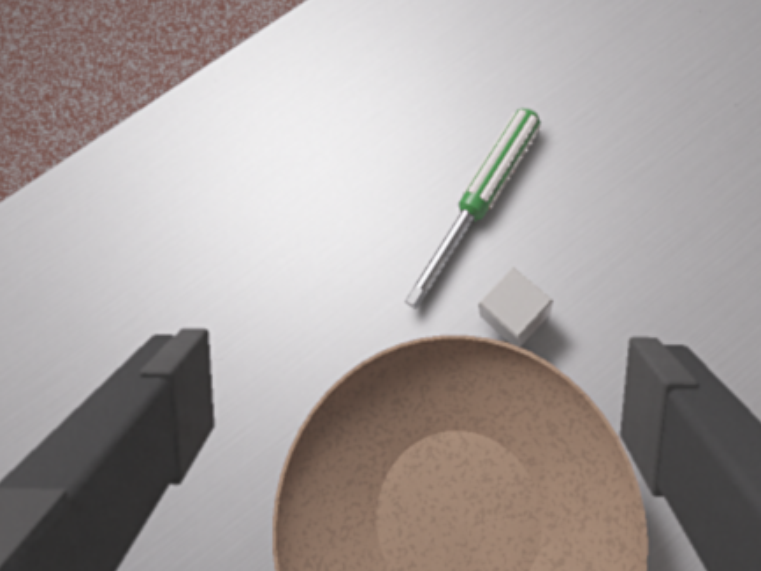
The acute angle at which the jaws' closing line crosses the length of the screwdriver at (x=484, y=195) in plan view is 59°.
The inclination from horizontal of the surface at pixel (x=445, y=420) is 33°.
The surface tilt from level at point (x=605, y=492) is 44°.
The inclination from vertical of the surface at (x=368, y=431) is 52°.
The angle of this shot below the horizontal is 69°.
